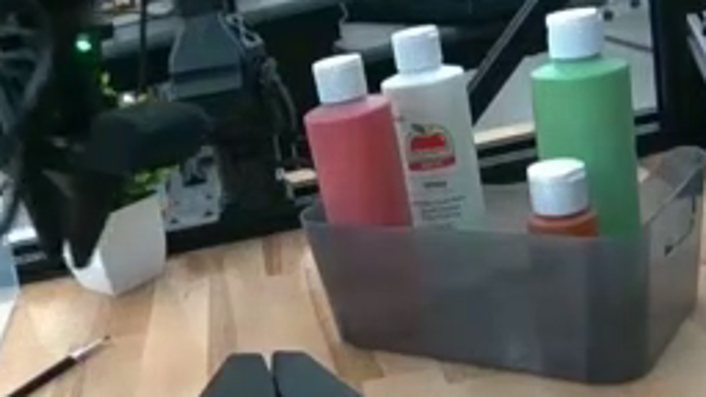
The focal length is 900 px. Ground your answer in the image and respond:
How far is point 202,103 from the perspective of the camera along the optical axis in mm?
708

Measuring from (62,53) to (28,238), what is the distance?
34.3cm

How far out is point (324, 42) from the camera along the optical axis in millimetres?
1099

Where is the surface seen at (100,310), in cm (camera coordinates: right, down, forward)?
(-19.3, 8.5, 65.7)

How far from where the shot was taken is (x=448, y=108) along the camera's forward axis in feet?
1.823

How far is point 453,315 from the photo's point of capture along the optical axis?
49.4 centimetres

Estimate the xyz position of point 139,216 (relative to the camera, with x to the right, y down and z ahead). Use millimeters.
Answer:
(-166, 13, 674)

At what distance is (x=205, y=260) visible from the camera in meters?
0.729

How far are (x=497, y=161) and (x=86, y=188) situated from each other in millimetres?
413

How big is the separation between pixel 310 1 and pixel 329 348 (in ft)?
2.064

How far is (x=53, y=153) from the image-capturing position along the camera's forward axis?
18.94 inches

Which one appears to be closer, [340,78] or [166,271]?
[340,78]

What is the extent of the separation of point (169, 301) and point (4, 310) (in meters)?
0.144

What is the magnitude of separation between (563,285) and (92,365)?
0.303 m

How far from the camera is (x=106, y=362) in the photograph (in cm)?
57.3

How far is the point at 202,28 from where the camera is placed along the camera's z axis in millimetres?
698

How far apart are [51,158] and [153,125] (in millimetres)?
67

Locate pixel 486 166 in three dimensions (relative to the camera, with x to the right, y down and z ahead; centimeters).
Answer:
(10.9, -2.7, 79.9)

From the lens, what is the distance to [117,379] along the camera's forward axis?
1.796 ft
